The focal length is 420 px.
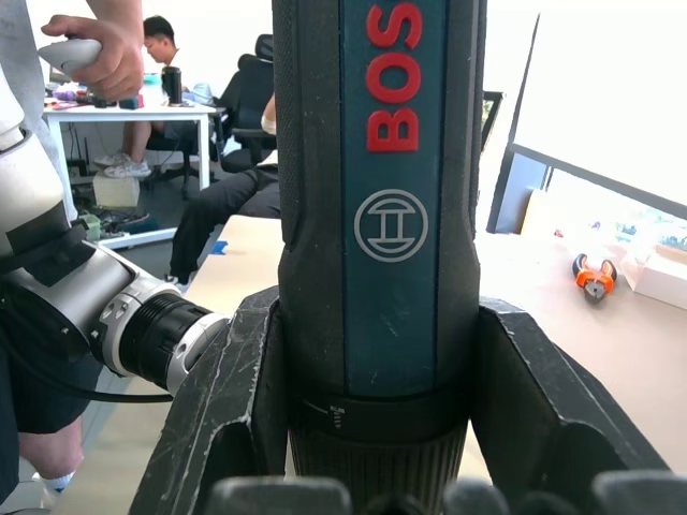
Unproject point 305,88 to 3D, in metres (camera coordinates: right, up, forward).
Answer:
(-0.007, 0.025, 0.064)

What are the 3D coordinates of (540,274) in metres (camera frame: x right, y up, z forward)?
(0.274, -0.030, 0.598)

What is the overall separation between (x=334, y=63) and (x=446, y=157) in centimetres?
2.2

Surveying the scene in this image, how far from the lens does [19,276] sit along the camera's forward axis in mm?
252

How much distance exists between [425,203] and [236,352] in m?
0.038

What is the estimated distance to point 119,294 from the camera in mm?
268

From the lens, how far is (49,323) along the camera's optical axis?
0.829 ft

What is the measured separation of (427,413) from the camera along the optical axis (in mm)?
76

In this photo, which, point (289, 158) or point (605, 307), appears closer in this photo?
point (289, 158)

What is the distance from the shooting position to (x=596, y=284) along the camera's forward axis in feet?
1.801

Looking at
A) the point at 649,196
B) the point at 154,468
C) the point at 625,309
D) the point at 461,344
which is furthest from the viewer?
the point at 649,196

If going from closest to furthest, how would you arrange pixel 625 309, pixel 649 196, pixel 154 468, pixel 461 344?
pixel 154 468, pixel 461 344, pixel 625 309, pixel 649 196

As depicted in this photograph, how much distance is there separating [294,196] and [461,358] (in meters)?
0.042

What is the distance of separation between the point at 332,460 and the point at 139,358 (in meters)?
0.213

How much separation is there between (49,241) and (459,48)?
27.7 centimetres

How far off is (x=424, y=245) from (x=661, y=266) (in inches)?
25.07

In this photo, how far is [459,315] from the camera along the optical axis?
2.92 inches

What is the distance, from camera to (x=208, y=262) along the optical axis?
0.531m

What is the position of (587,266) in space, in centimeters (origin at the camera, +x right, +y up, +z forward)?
(36.2, -2.0, 63.2)

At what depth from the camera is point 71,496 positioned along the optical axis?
0.247 m

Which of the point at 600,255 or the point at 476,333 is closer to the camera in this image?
the point at 476,333

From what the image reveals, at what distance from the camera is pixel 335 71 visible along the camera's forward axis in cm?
6.2
